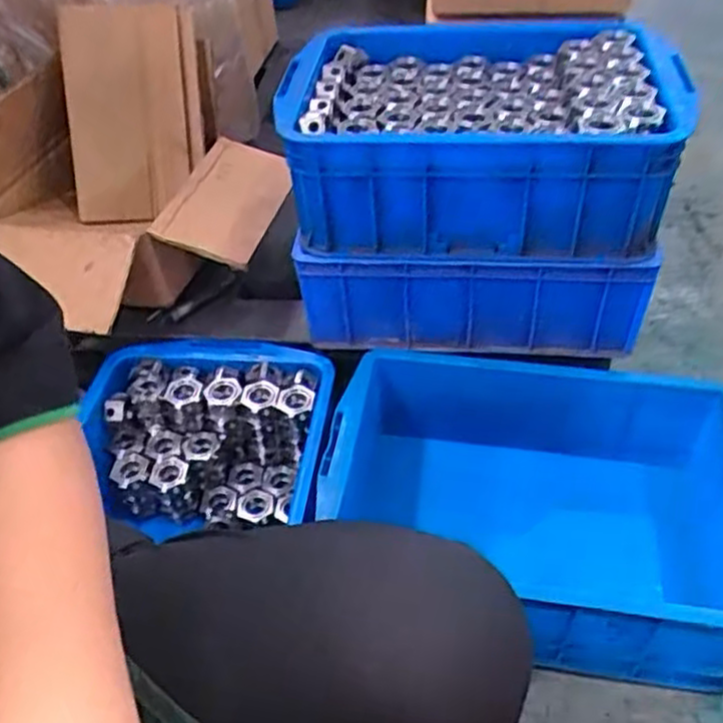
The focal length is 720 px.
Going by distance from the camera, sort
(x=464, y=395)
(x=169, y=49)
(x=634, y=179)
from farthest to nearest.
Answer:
(x=169, y=49) → (x=464, y=395) → (x=634, y=179)

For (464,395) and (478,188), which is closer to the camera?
(478,188)

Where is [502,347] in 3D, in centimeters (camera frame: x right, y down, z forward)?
(17.5, -1.7, 89.3)

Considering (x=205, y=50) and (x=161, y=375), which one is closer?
(x=161, y=375)

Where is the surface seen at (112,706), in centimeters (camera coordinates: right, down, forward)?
(-7.3, 10.1, 21.0)

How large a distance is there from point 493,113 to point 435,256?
0.584 feet

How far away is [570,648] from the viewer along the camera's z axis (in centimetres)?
74.7

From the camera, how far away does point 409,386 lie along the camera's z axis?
92.7 centimetres

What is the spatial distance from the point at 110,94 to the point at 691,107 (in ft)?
2.856

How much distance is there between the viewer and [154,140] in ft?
3.629

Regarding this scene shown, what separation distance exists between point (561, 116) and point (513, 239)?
0.497 ft

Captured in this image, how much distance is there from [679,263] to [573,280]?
23.22 inches

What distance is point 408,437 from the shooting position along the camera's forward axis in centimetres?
98.4

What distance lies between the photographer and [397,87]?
880 millimetres

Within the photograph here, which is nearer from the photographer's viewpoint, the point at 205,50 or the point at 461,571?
the point at 461,571

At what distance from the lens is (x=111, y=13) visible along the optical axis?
1078 mm

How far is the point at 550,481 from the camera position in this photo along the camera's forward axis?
96.7 centimetres

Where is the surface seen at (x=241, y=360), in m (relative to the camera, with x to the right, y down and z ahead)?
(-0.157, -0.001, 0.944)

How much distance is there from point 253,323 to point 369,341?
0.165m

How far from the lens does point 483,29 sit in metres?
0.927

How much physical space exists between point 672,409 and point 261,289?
0.571 metres

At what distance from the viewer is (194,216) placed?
108.3 centimetres

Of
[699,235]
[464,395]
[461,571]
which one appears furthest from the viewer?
[699,235]
